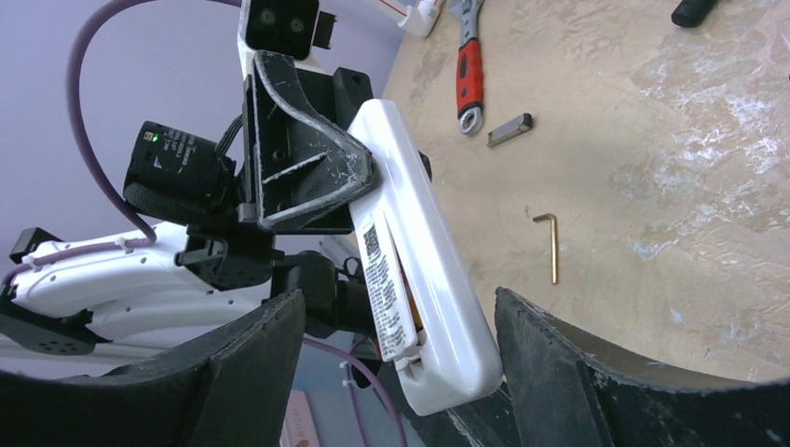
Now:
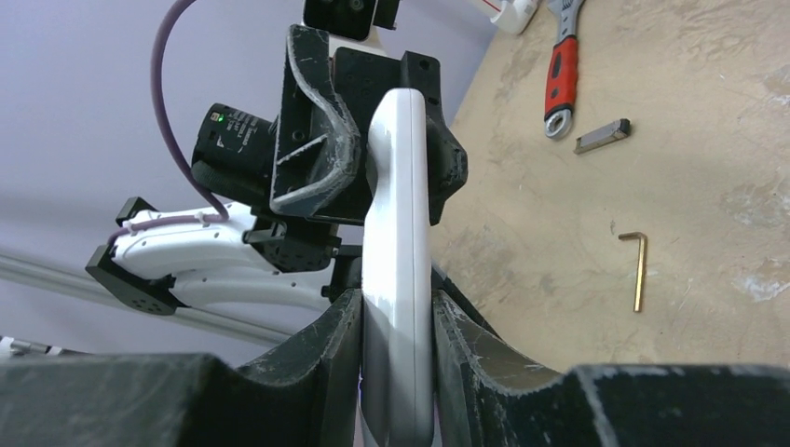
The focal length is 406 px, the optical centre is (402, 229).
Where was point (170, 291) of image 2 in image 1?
[88, 326]
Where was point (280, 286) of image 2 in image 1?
[216, 305]
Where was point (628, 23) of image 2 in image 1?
[521, 26]
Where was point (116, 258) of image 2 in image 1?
[18, 299]
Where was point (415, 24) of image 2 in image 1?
hidden
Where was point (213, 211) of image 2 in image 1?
[137, 235]
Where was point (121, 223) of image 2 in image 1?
[19, 259]
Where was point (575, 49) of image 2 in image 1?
[478, 51]
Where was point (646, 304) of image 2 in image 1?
[562, 276]
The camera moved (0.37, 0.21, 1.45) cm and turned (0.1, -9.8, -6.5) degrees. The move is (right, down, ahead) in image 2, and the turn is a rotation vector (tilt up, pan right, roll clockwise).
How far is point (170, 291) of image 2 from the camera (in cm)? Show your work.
In image 1: (88, 326)
Lens distortion: small
Corrected for the turn = (88, 326) rotated by (-0.1, 9.8, 6.5) degrees = (179, 288)
Parallax in x = 179 - 170 = 9 px, too small to triangulate
Estimated depth: about 46.2 cm
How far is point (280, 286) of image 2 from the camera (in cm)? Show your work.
In image 1: (216, 305)
Lens distortion: small
Corrected for the turn = (216, 305) rotated by (-0.1, 9.8, 6.5) degrees = (288, 285)
Parallax in x = 288 - 280 = 8 px, too small to triangulate
Estimated depth: about 44.8 cm
